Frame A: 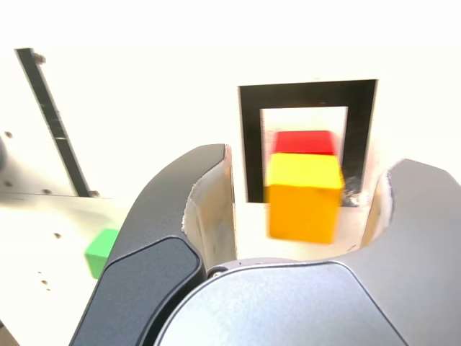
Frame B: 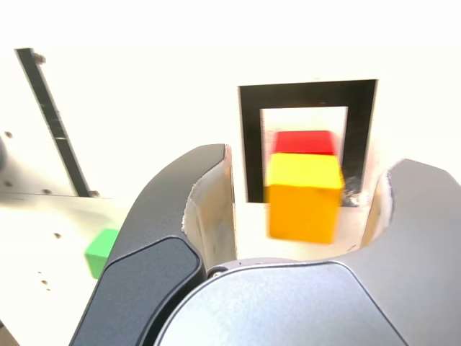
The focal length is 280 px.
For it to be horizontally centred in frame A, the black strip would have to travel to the right.
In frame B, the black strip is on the left.
